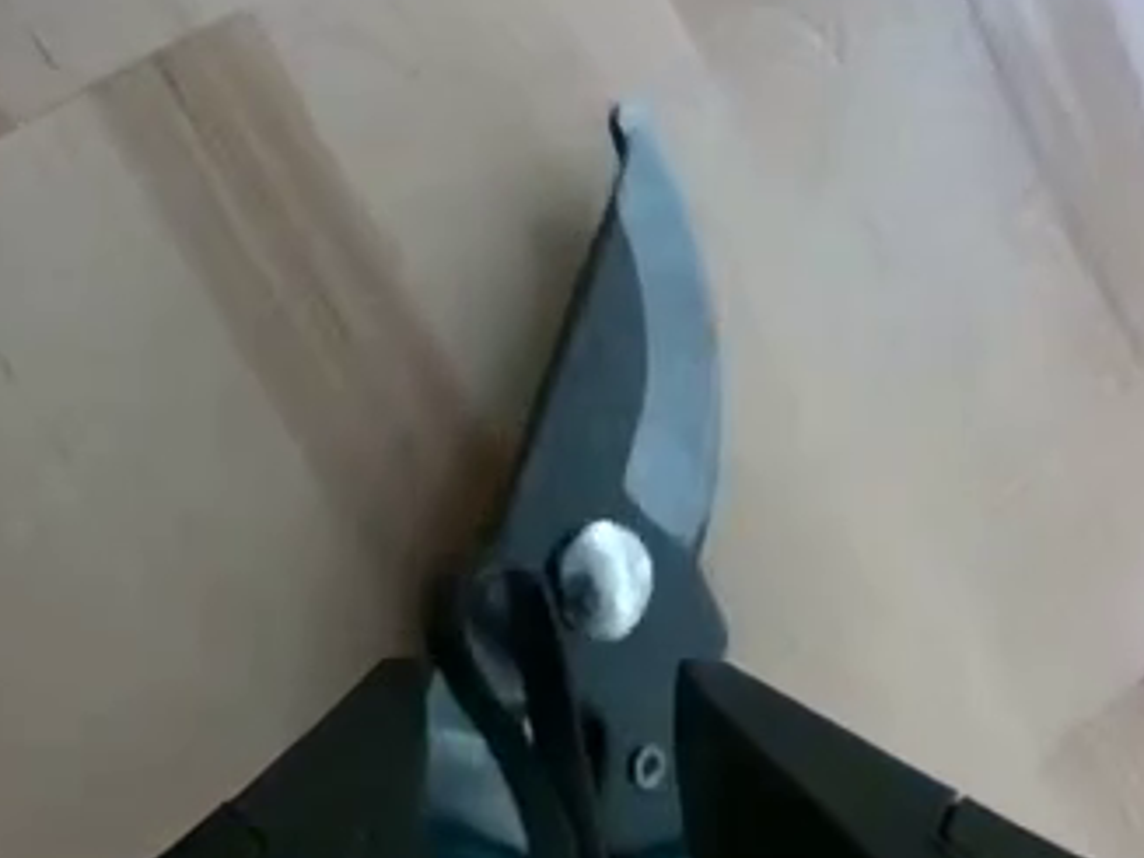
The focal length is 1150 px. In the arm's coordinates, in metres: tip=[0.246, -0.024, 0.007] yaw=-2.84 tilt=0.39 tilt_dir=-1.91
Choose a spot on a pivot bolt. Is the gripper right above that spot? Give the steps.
Pivot bolt: pixel (606, 579)
Where the gripper would land: (554, 704)
Error right in the picture: about 0.006 m
Error up in the picture: about 0.012 m
Picture right, in the arm's axes = (cos(yaw), sin(yaw)) = (cos(-2.84), sin(-2.84)) = (-0.955, -0.297)
Picture up, in the arm's axes = (-sin(yaw), cos(yaw)) = (0.297, -0.955)
Move = error right * picture right + error up * picture up = 0.006 * (-0.955, -0.297) + 0.012 * (0.297, -0.955) = (-0.002, -0.013) m
Target = tip + move = (0.246, -0.024) + (-0.002, -0.013) = (0.244, -0.037) m
Length of the move = sqrt((-0.002)^2 + (-0.013)^2) = 0.013 m
Lined up (within 0.02 m)? 0.013 < 0.02, so yes
